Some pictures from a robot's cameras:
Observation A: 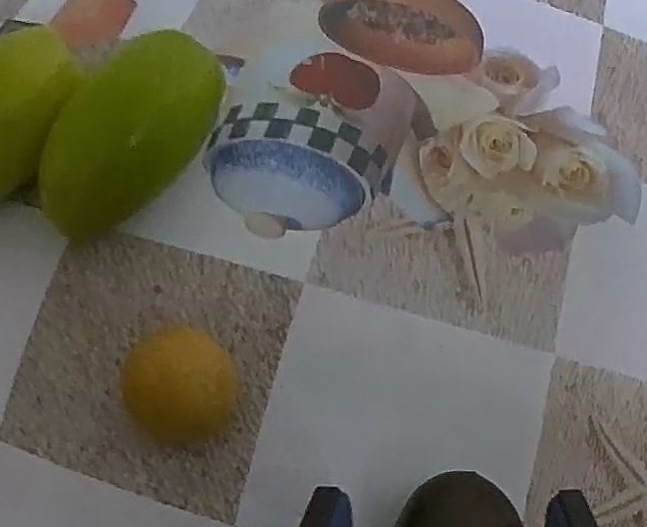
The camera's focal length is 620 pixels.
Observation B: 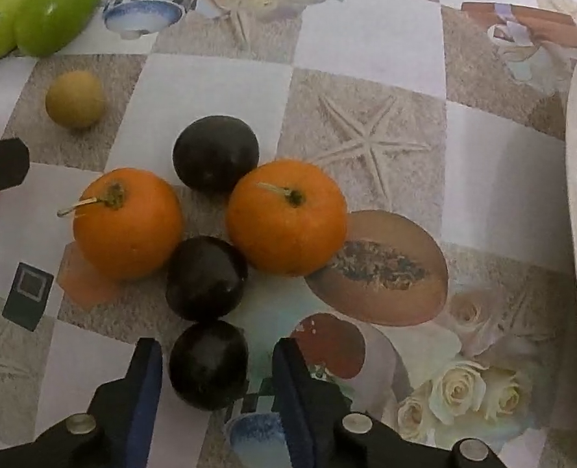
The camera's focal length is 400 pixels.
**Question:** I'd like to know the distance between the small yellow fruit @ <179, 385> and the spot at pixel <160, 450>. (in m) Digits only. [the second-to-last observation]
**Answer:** 0.025

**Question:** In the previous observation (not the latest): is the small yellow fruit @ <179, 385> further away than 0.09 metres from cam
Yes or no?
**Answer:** Yes.

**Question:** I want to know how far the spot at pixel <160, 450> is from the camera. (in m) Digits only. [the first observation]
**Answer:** 0.138

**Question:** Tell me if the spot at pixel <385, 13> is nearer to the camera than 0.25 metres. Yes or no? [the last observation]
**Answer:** Yes.

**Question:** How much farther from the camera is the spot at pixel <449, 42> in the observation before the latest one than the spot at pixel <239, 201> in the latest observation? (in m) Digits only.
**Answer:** 0.069

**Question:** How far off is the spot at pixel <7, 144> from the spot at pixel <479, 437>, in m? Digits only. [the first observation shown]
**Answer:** 0.140

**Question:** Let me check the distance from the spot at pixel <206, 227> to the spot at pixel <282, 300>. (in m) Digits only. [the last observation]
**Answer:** 0.038

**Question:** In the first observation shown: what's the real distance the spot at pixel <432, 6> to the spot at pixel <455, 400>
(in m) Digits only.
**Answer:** 0.129

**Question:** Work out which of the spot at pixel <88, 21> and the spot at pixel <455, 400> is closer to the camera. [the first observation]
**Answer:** spot at pixel <455, 400>

